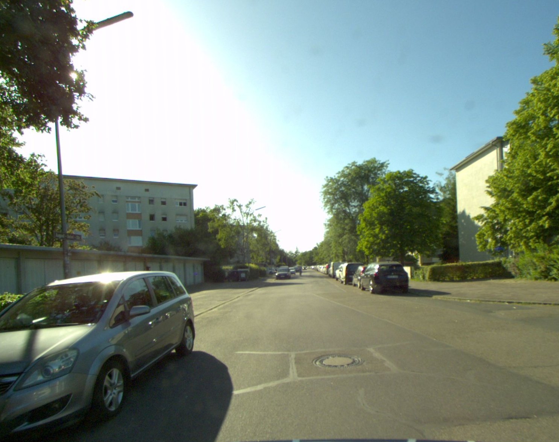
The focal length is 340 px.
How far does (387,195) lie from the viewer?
116ft

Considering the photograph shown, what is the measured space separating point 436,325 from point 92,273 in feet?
61.0

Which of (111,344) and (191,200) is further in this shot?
(191,200)

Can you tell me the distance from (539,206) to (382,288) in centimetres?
1066

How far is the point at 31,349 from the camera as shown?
3.47m

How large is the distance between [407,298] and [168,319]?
11781 millimetres

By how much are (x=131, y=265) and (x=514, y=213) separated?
24.8 meters

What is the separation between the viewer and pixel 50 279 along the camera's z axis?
54.0 feet

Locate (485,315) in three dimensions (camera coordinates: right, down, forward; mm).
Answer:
(5810, 2645, 9082)

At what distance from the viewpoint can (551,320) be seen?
7857 millimetres

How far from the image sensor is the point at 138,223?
56.6 m

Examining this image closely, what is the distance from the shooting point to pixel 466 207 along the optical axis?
37.7m

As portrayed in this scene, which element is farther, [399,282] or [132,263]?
[132,263]

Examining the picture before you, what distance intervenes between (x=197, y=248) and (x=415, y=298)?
30.9 m

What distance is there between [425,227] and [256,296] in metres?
20.7

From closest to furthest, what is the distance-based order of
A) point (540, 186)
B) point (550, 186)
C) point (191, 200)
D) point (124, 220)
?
point (550, 186) → point (540, 186) → point (124, 220) → point (191, 200)

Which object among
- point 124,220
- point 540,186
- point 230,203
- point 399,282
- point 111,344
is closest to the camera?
point 111,344

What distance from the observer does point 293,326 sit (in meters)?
8.99

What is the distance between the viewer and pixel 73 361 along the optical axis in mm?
3314

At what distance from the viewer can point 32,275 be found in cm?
1549

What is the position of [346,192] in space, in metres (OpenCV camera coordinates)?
(12.79, -5.16, 65.54)

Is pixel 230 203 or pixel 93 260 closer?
pixel 93 260

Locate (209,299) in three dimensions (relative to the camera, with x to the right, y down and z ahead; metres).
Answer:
(-3.97, 4.52, 19.25)
